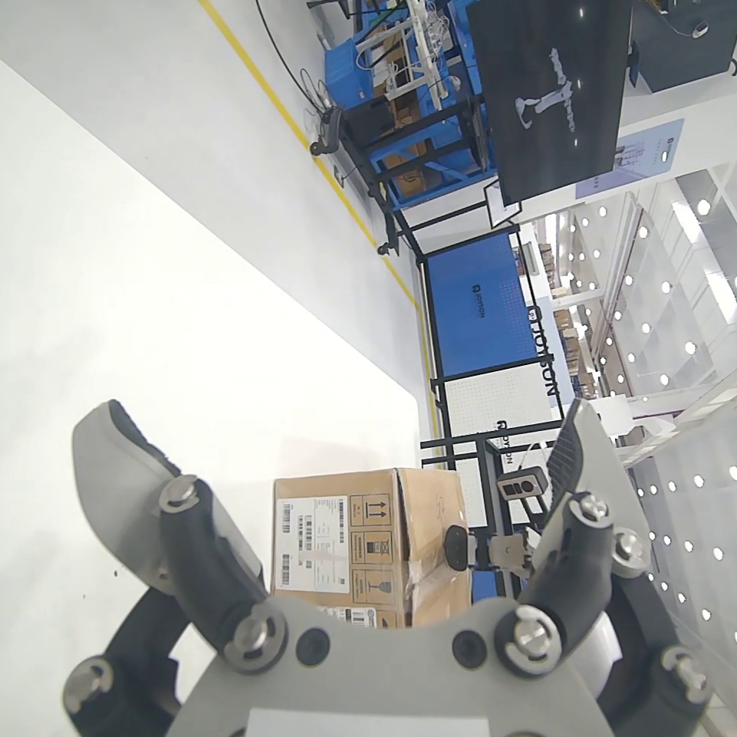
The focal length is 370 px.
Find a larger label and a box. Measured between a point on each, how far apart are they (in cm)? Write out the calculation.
Larger label: at (310, 526), depth ≈ 40.6 cm
Box: at (358, 541), depth ≈ 38.4 cm
Difference across the image ≈ 5.5 cm
Depth difference = 40.6 − 38.4 = 2.2 cm
Distance = √(difference across the image² + depth difference²) = √(5.5² + 2.2²) = 5.9 cm
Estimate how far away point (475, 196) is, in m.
3.392
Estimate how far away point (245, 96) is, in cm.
170.2
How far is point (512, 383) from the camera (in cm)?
332.6
